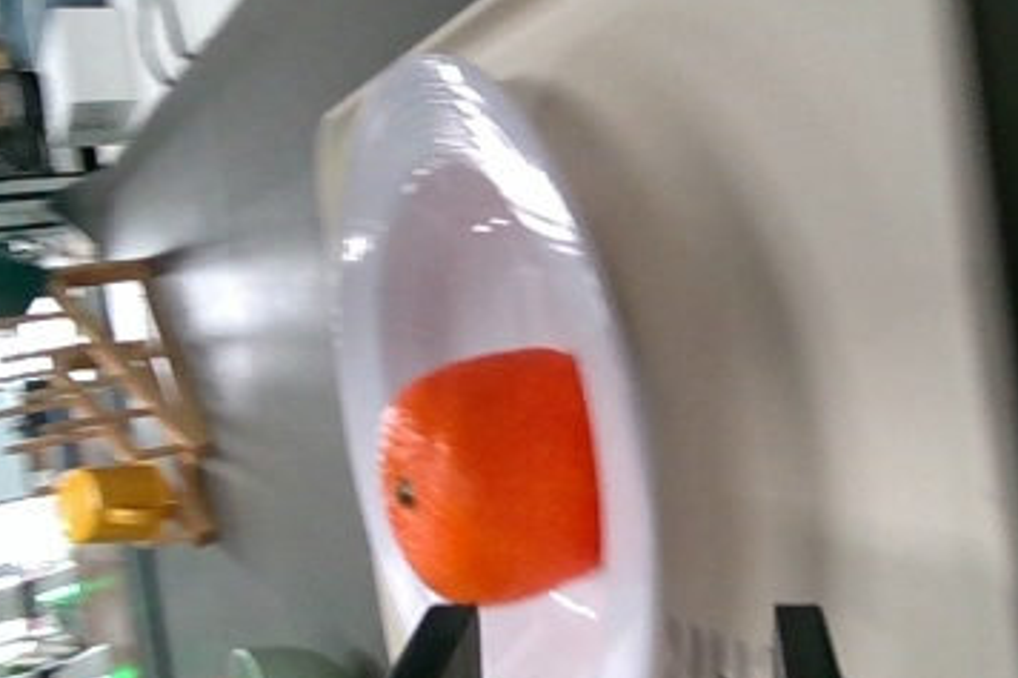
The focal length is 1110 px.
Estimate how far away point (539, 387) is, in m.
0.293
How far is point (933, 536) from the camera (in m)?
0.213
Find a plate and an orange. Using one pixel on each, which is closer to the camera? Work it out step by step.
Plate: pixel (470, 258), depth ≈ 37.7 cm
Orange: pixel (487, 473), depth ≈ 27.9 cm
Comparison: 27.9 < 37.7
Closer to the camera: orange
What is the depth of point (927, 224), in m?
0.205
